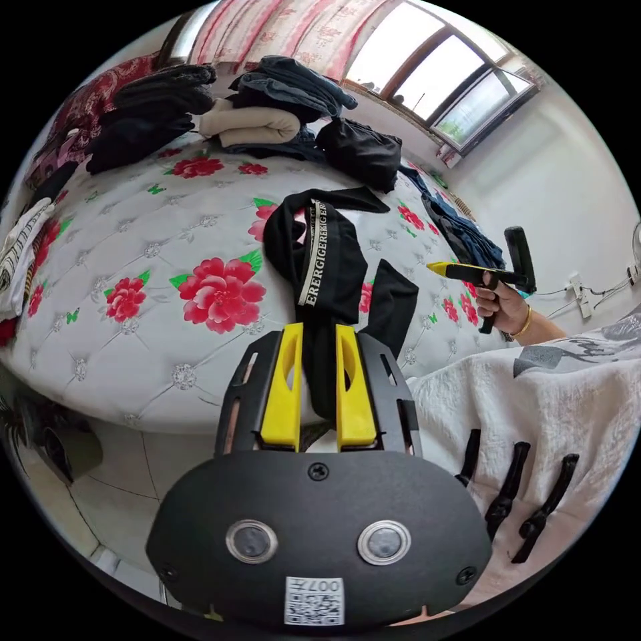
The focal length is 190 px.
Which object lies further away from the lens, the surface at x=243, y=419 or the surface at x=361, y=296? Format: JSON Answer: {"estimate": "surface at x=361, y=296"}
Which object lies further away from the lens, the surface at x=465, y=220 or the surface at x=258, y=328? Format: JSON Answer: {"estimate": "surface at x=465, y=220"}
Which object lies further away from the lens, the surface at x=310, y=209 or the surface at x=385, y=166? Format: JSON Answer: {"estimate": "surface at x=385, y=166"}
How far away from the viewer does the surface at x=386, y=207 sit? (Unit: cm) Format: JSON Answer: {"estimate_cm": 54.4}
